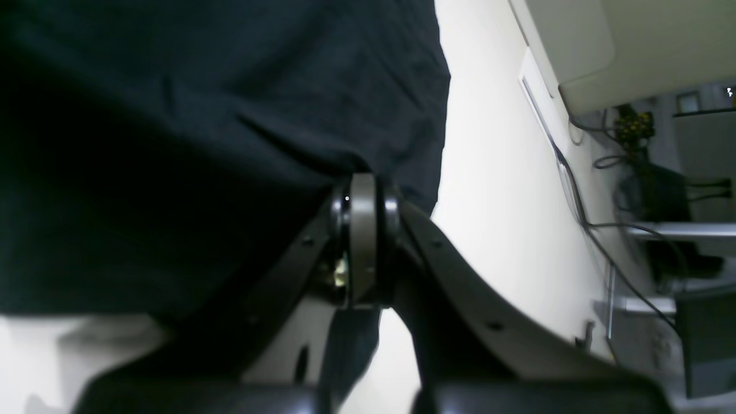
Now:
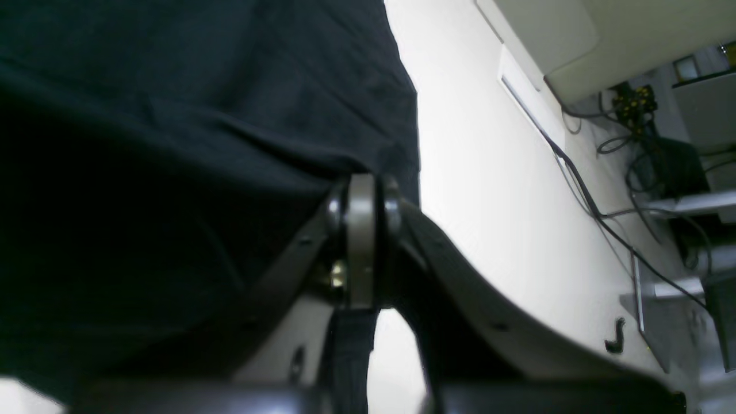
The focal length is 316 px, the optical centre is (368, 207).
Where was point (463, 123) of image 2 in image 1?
[482, 116]
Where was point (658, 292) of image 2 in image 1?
[628, 306]
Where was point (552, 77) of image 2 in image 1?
[566, 88]
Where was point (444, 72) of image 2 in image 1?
[472, 64]
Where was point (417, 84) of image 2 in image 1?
[447, 71]
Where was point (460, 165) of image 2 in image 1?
[474, 153]
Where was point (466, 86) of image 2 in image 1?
[489, 81]
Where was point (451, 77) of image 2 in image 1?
[478, 71]
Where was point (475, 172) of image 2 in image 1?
[486, 162]
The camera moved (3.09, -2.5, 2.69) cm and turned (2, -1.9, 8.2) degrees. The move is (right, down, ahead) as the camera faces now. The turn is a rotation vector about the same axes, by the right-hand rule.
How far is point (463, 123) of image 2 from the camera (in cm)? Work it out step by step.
Same point in image 1: (482, 116)
Lens distortion: small
With the camera's turn undone = (482, 116) rotated by (-2, 1.9, -8.2) degrees = (479, 111)
Parallax in x = 479 - 463 = 16 px
Pixels from centre = 479 - 368 = 111 px
Depth = (focal length * move right - pixels from centre * move ahead) / parallax = (316 * 3.09 - 111 * 2.69) / 16 = (976.44 - 298.59) / 16 = 677.85 / 16 = 42.4 cm
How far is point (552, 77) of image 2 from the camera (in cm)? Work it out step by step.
Same point in image 1: (566, 88)
Lens distortion: small
With the camera's turn undone = (566, 88) rotated by (-2, 1.9, -8.2) degrees = (559, 70)
Parallax in x = 559 - 552 = 7 px, too small to triangulate
Depth by eye ≈ 62.2 cm
